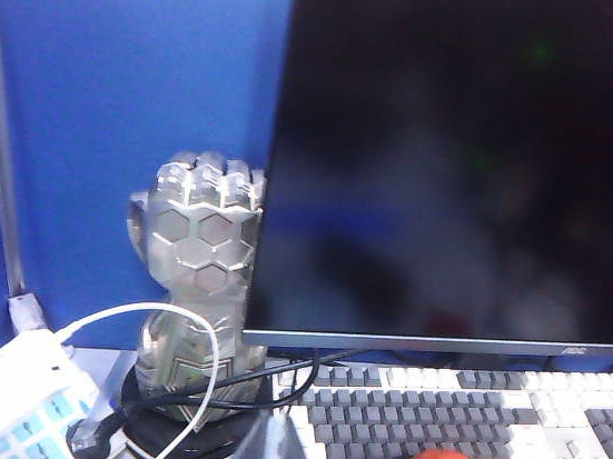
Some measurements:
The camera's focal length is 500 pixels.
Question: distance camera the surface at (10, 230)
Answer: 20.5 inches

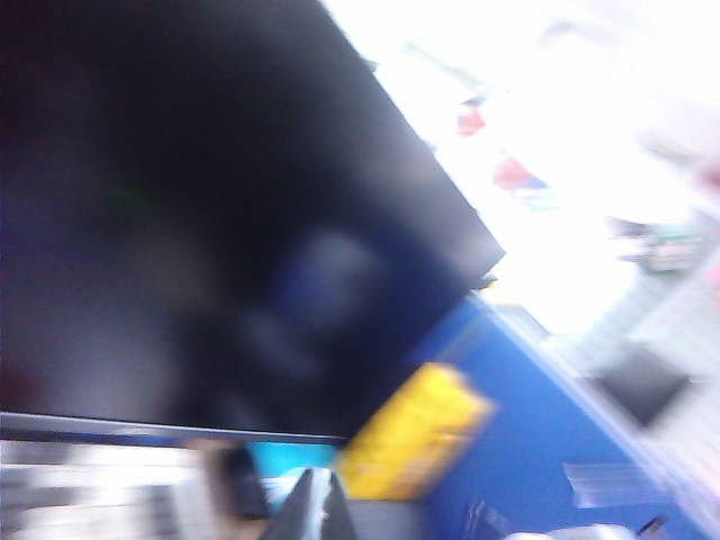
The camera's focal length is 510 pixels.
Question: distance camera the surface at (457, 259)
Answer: 22.9 inches

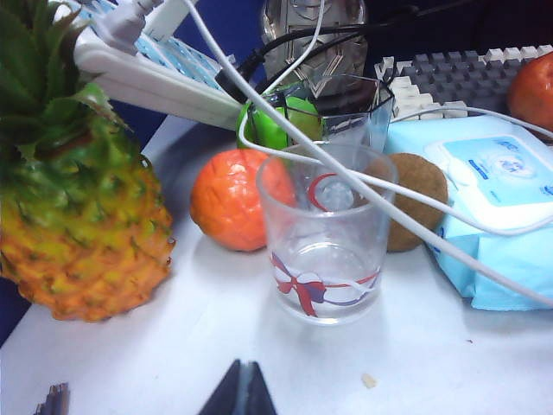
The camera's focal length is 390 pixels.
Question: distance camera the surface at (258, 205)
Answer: 10.8 inches

